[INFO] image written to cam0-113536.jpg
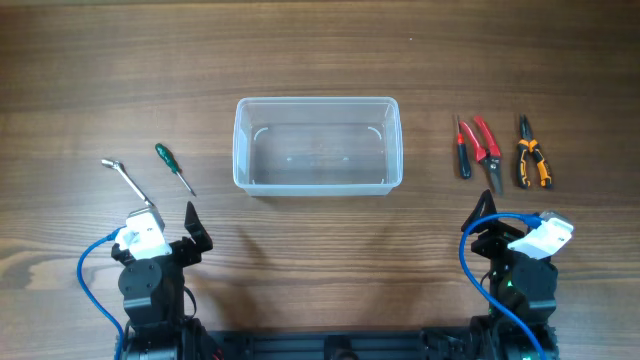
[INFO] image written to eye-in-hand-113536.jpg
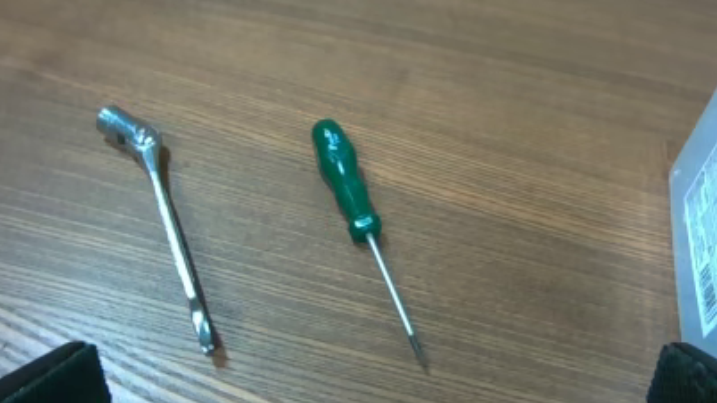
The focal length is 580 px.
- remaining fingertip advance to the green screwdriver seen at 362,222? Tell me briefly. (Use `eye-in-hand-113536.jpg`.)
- 15.9 cm.
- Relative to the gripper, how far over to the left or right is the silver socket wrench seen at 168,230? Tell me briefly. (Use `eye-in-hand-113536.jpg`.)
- Something like 9.7 cm left.
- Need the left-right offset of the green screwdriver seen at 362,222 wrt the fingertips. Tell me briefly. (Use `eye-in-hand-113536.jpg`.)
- Around 0.9 cm left.
